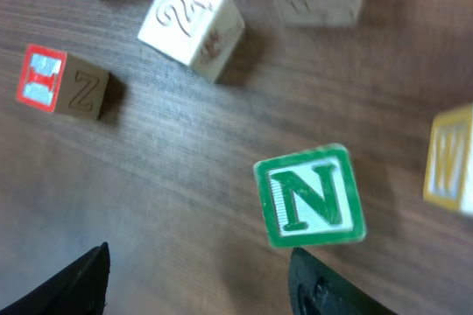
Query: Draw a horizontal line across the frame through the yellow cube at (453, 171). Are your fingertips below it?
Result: yes
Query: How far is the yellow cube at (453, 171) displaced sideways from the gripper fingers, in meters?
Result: right 0.074 m
